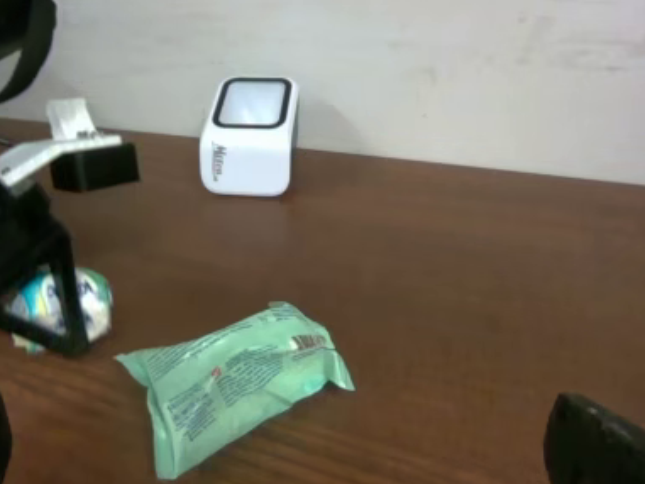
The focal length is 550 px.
Query: Camera distance of pixel (4, 466) in mm?
Result: 93 mm
Query: Which of pixel (246, 143) and pixel (315, 452) is at the greater distance from the camera?
Result: pixel (246, 143)
Query: How much farther than pixel (622, 388) is pixel (417, 58) from the camera in mm?
Result: 226 mm
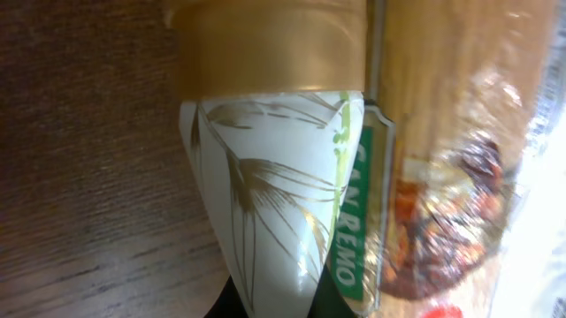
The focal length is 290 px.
Query: Camera distance of pixel (77, 168) in mm?
Result: 109 mm
Query: Which of pixel (61, 29) and pixel (190, 242) is at the greater distance from the camera?
Result: pixel (190, 242)
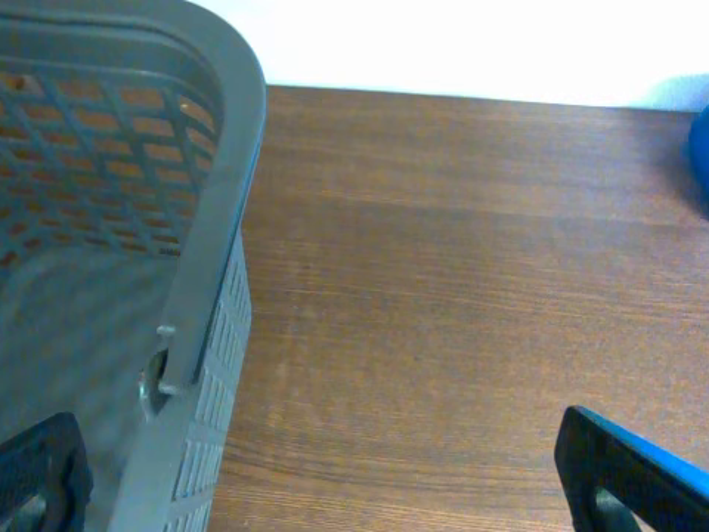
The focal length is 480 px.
Query: Camera distance of pixel (625, 272) in mm?
Result: 482 mm
Query: Which of pixel (65, 429) and pixel (513, 352) is at the greater distance from the camera?
Result: pixel (513, 352)
